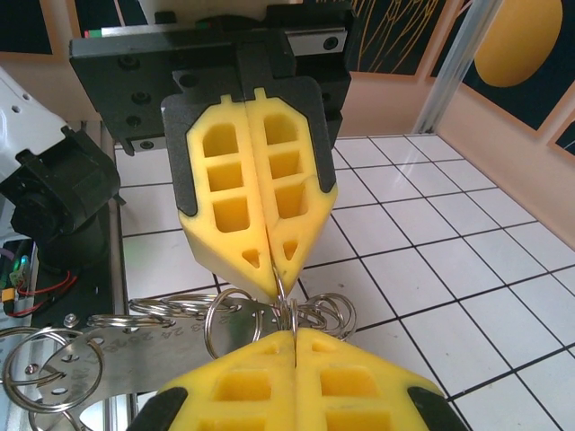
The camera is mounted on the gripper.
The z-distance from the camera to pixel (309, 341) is 3.2in.
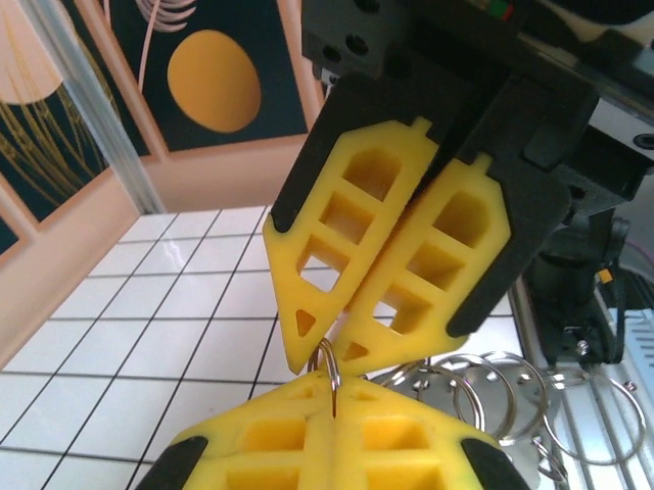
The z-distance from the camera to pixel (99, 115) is 31.2in.
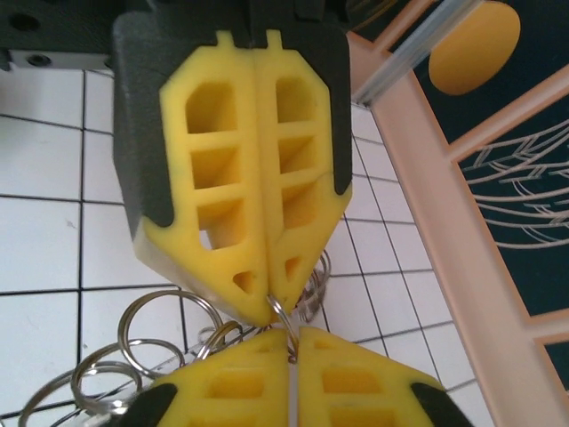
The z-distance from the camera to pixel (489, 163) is 25.6in.
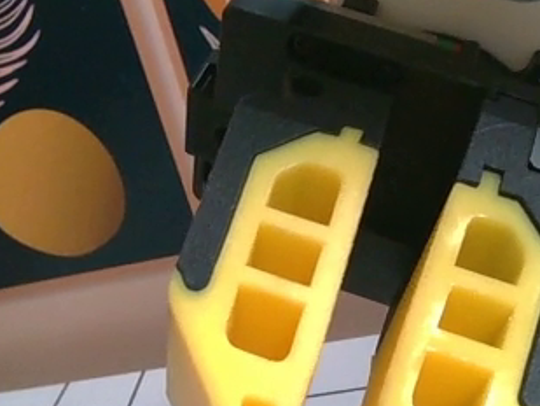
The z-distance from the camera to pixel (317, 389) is 27.6in.
